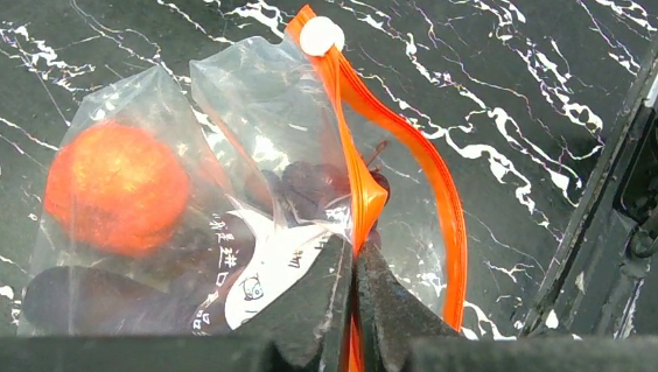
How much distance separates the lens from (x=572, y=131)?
1.482 ft

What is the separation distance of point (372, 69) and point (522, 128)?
144mm

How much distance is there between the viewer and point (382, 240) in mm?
376

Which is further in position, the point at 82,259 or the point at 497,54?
the point at 497,54

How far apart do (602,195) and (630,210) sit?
0.029m

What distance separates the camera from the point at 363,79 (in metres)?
0.415

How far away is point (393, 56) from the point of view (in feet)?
1.407

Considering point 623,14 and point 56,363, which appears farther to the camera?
point 623,14

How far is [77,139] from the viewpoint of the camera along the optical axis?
0.343 meters

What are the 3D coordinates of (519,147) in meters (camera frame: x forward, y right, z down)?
(0.432, 0.167, -0.034)

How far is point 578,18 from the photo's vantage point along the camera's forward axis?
49.9 cm

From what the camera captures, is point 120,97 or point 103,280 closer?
point 103,280

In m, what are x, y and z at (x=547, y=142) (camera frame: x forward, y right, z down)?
(0.440, 0.196, -0.039)

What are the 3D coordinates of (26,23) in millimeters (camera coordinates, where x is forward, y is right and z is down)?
(362, -210, -113)

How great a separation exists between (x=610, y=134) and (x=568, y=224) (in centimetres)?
11.1

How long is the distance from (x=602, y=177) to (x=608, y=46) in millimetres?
151

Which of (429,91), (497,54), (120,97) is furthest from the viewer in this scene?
(497,54)

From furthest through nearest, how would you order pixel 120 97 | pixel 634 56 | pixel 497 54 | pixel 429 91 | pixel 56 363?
pixel 634 56
pixel 497 54
pixel 429 91
pixel 120 97
pixel 56 363

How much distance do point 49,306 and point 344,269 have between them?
26.4 cm

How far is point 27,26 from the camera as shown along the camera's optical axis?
36.2cm

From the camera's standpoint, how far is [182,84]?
377mm

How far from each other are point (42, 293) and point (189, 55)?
19.0 cm

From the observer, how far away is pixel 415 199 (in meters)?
0.393
